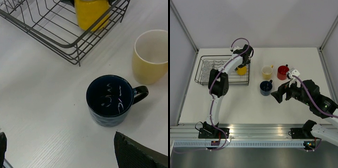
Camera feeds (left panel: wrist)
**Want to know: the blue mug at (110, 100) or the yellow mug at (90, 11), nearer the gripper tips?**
Closer one's the blue mug.

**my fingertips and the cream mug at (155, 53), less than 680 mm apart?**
Yes

